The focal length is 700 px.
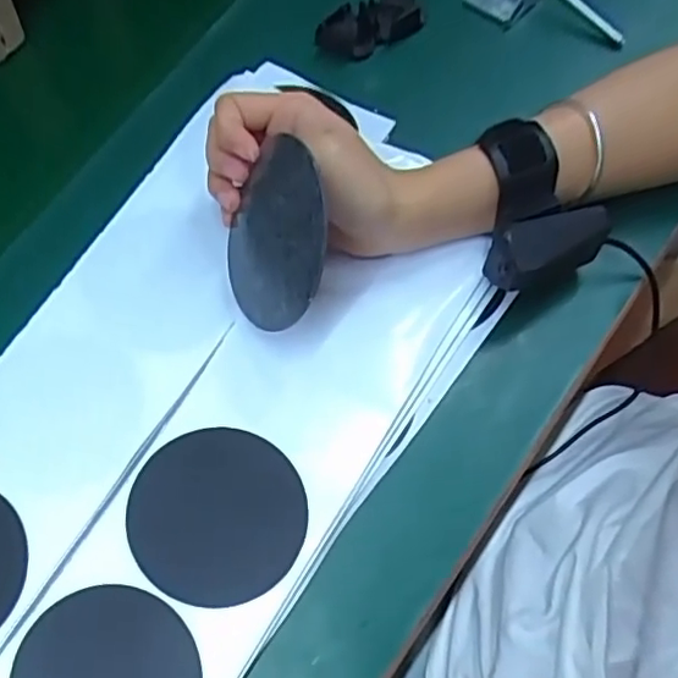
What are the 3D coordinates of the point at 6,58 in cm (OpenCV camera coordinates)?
(-26.2, -21.7, 56.1)

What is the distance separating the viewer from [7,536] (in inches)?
13.88

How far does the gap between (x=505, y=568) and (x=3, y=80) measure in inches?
20.64

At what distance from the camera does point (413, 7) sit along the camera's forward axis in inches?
20.54

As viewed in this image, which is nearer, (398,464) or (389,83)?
(398,464)

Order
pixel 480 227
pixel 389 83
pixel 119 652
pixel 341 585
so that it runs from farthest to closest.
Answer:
pixel 389 83
pixel 480 227
pixel 341 585
pixel 119 652

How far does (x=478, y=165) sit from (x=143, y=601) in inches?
11.56

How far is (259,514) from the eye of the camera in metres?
0.36

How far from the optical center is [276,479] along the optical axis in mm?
371

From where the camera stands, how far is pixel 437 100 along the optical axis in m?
0.55

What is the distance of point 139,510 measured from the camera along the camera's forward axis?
358mm

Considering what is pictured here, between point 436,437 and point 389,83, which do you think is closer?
point 436,437

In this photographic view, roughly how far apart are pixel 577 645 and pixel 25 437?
335 millimetres

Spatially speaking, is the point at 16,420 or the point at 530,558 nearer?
the point at 16,420

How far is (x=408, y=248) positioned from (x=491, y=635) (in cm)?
24.8

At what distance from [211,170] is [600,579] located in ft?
1.06

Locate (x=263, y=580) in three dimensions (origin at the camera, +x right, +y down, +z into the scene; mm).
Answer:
(-39, 124, 344)

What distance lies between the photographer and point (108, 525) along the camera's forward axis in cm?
35.4

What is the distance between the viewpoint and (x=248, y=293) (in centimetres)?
37.9

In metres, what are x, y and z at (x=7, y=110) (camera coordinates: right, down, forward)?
(-0.269, -0.182, 0.574)

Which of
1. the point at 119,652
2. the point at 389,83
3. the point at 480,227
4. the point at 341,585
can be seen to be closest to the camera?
the point at 119,652

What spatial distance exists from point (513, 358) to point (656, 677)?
7.36 inches

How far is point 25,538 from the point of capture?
0.35 meters
